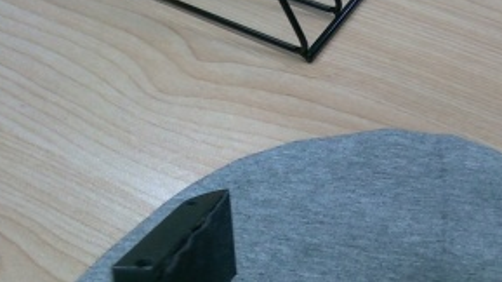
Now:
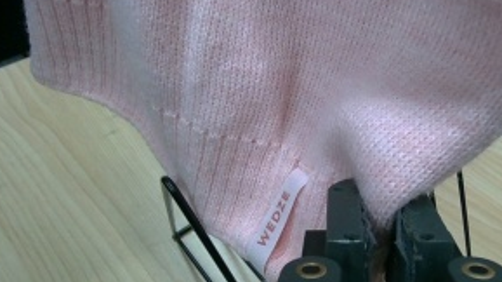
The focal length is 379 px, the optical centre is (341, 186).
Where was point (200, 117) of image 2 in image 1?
out of view
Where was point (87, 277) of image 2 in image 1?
out of view
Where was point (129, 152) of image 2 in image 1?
out of view
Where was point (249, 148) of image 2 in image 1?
out of view
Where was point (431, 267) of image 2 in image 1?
on the gripper
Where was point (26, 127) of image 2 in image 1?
out of view
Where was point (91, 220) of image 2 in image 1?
out of view
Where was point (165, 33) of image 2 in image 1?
out of view
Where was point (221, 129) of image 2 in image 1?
out of view
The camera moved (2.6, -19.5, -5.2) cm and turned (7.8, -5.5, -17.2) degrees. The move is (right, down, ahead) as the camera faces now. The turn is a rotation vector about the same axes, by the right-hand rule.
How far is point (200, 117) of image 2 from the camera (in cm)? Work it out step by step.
Match in image 1: out of view, so can't triangulate
Depth ≈ 13.8 cm
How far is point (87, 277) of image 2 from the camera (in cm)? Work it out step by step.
Match in image 1: out of view, so can't triangulate
Depth ≈ 28.9 cm
